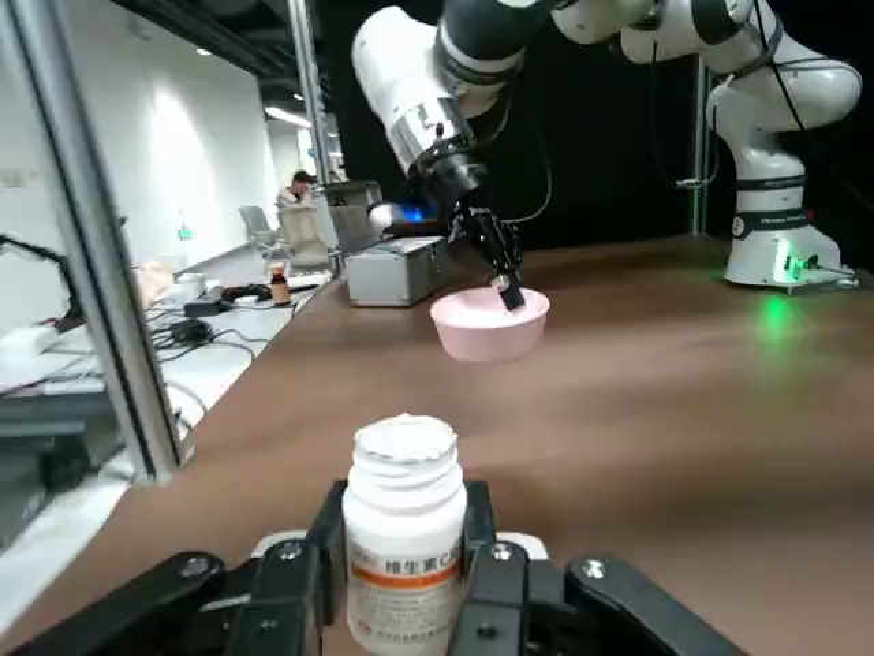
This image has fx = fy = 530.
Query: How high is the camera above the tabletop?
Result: 11.5 inches
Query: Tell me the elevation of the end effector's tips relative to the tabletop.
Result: 7.8 inches
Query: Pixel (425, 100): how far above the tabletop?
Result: 14.3 inches
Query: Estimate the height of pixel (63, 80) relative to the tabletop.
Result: 15.5 inches
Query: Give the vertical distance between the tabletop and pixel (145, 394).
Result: 4.0 inches
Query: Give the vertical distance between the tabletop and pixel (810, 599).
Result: 0.0 inches
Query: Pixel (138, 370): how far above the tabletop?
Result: 5.0 inches
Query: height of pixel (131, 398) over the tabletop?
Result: 3.9 inches
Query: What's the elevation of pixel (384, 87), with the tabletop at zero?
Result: 15.3 inches
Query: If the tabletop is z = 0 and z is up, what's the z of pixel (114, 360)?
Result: 5.6 inches
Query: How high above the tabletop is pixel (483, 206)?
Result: 9.7 inches
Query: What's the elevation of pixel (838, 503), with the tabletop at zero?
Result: 0.0 inches
